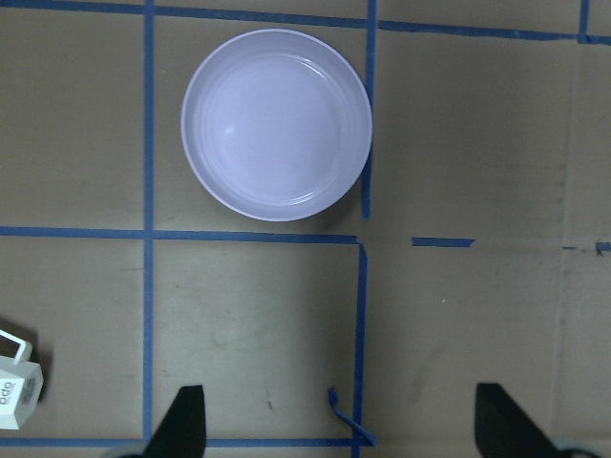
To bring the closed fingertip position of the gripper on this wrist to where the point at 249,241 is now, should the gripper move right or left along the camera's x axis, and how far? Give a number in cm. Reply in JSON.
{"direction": "left", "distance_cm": 8.0}

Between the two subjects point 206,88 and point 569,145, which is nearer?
point 206,88

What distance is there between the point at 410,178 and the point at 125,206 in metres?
0.32

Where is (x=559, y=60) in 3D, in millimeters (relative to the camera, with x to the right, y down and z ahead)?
(290, -195, 510)

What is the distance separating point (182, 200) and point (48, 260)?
16.1 centimetres

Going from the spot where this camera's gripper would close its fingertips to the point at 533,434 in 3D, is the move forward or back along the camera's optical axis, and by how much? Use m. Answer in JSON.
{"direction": "back", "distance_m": 0.046}

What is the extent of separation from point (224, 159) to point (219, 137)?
0.03 metres

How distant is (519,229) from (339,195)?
0.22 metres

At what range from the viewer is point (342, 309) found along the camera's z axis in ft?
1.68

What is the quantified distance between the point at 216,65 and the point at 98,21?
0.448 feet

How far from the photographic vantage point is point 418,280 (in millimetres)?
515

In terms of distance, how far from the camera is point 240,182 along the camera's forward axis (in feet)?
1.61

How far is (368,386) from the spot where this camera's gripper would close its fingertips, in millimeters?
386

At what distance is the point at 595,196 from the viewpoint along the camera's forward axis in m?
0.52

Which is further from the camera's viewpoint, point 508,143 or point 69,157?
point 508,143

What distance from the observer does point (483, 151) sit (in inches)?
20.11

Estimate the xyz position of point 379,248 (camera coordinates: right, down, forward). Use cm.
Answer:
(8.1, 2.3, 51.0)

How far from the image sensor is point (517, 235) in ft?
1.71

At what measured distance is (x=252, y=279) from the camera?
502 mm

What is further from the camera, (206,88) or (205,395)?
(205,395)

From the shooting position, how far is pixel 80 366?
1.625ft

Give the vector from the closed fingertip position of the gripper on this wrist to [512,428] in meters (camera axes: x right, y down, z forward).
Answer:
(0.044, -0.003, -0.040)

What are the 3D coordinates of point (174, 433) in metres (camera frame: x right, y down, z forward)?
(-0.035, 0.054, 0.115)

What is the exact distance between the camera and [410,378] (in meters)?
0.52

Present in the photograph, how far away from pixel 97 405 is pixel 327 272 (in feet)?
0.99
